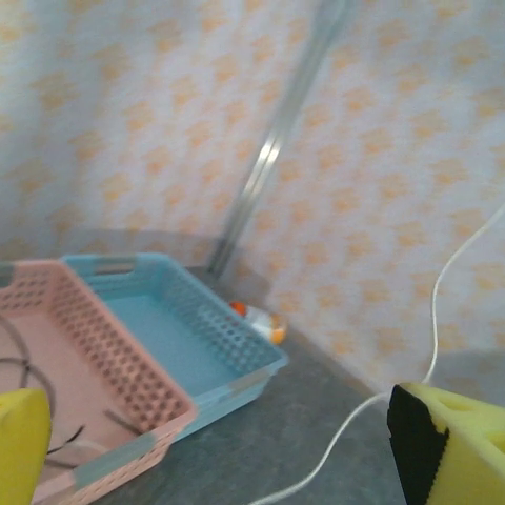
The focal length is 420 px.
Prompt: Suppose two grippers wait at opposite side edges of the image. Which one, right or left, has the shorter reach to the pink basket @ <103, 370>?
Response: Left

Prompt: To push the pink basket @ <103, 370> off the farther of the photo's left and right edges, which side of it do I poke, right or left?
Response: Left

